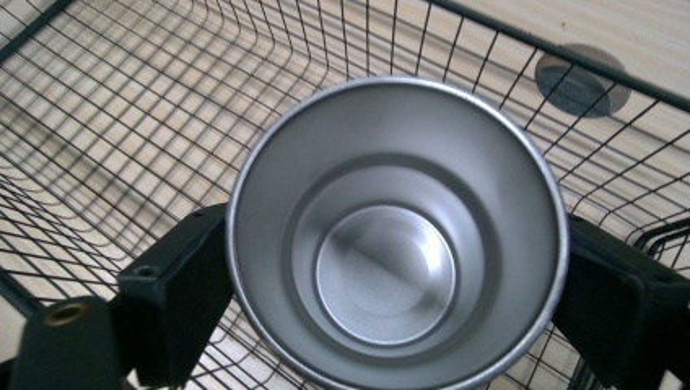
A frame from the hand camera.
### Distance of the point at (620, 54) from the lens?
19.7 centimeters

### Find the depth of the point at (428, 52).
20.4 centimeters

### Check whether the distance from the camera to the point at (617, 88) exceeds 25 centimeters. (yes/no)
No

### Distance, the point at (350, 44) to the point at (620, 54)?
15.1 centimeters

